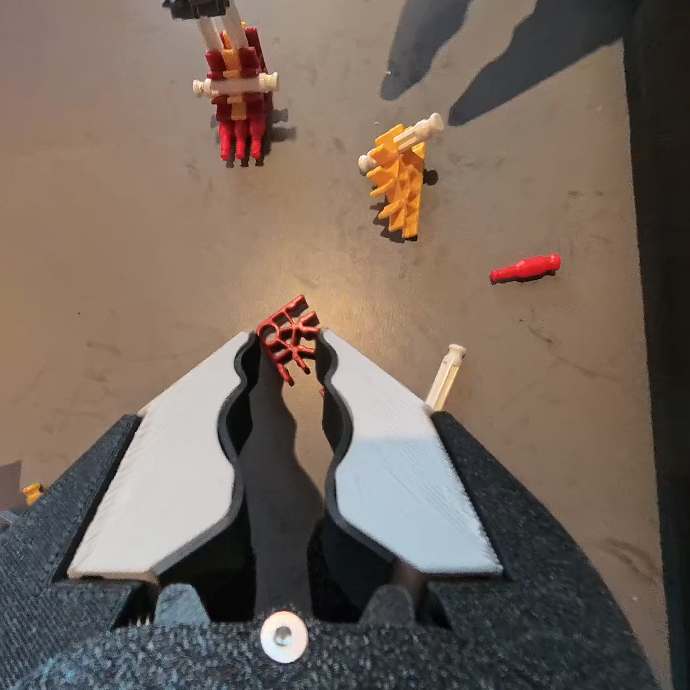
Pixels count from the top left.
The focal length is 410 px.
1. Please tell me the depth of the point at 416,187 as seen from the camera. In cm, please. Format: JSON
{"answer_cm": 16.1}
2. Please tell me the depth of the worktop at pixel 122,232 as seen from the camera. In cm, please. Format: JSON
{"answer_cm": 16.7}
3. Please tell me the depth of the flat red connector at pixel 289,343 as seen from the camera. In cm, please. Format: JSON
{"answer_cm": 15.3}
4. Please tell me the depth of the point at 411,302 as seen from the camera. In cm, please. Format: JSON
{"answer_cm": 15.8}
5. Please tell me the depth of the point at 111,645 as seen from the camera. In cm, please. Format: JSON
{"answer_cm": 4.4}
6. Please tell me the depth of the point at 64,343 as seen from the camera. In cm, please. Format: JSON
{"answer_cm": 16.0}
